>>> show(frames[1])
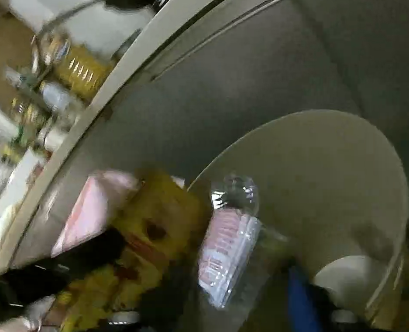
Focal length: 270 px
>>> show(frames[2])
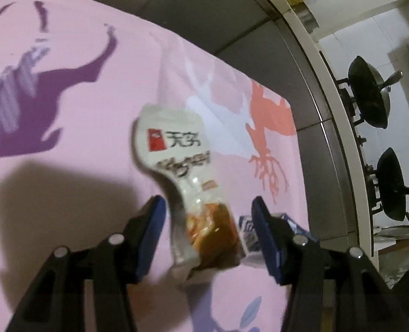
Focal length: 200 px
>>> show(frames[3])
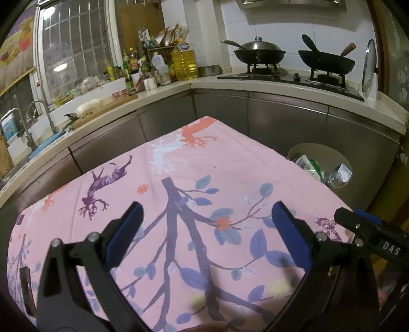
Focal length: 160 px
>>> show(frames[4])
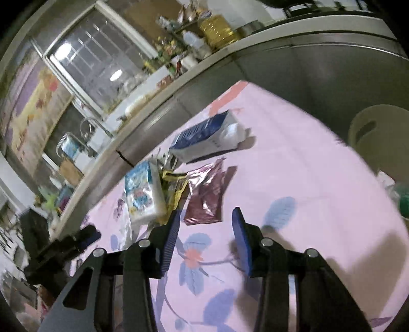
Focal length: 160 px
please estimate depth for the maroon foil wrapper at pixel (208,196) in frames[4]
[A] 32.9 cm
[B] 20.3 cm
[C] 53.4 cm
[B] 20.3 cm
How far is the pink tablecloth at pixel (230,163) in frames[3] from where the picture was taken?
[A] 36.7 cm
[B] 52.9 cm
[A] 36.7 cm
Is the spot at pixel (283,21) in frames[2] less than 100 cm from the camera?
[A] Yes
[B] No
[A] Yes
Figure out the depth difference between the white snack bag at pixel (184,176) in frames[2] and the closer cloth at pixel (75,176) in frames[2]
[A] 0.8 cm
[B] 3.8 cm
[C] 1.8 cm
[B] 3.8 cm
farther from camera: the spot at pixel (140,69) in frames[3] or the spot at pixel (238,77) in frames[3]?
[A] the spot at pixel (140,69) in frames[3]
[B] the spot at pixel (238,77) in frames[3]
[A] the spot at pixel (140,69) in frames[3]
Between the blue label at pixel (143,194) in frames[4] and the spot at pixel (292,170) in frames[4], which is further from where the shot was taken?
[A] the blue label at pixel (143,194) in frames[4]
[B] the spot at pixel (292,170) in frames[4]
[A] the blue label at pixel (143,194) in frames[4]
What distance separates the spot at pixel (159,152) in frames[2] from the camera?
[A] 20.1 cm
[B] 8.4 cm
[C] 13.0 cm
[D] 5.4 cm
[C] 13.0 cm
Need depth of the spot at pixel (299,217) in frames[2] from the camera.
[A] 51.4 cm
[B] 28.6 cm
[B] 28.6 cm
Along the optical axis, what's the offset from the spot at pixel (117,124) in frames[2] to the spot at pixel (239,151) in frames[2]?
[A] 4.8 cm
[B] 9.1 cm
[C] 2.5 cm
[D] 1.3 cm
[B] 9.1 cm
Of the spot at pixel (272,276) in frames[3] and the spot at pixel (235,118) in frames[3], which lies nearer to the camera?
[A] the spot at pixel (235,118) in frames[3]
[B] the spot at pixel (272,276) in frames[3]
[B] the spot at pixel (272,276) in frames[3]
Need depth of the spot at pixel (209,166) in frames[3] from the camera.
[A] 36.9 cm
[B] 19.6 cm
[A] 36.9 cm
